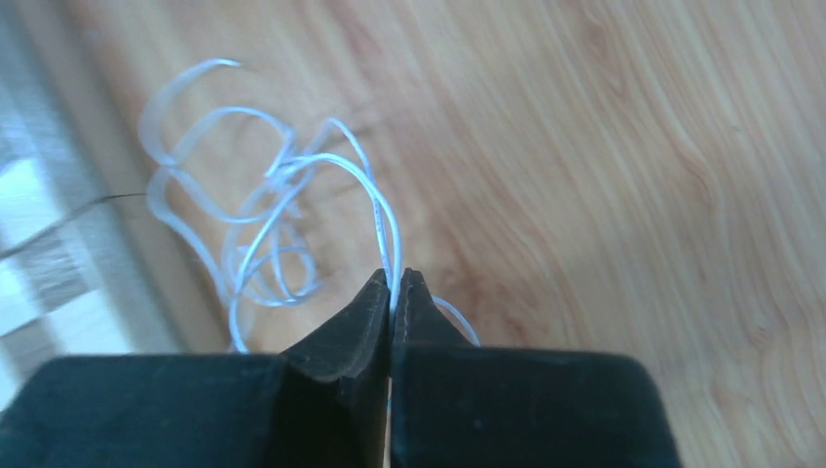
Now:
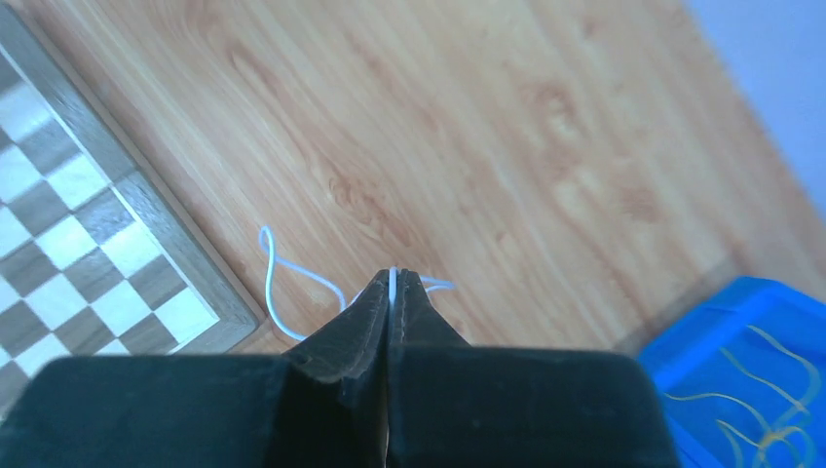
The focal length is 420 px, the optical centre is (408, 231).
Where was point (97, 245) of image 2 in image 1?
[44, 312]
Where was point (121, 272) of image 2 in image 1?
hidden
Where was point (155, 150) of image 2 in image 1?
[158, 158]
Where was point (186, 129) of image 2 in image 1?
[207, 127]
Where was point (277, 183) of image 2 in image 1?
[344, 255]
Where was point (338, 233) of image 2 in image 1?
hidden
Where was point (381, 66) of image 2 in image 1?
[611, 41]
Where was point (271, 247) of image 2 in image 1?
hidden
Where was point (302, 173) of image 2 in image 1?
[394, 245]
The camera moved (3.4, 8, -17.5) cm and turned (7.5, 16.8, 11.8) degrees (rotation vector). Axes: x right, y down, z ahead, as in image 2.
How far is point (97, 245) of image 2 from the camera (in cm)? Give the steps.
In image 1: (44, 312)
Lens distortion: small
Corrected for the turn = (44, 312) rotated by (-7.5, -16.8, -11.8) degrees = (-245, 546)
Disparity in x = -245 - 97 = -342 px
Pixels from centre = -245 - 408 = -653 px
Depth = (focal length * move right - pixels from centre * move ahead) / disparity = (420 * 3.4 - (-653) * (-17.5)) / (-342) = (1428 - 11427.5) / (-342) = -9999.5 / (-342) = 29.2 cm
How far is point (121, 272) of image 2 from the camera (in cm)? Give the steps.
In image 1: hidden, so can't triangulate
Estimated depth ≈ 29.5 cm
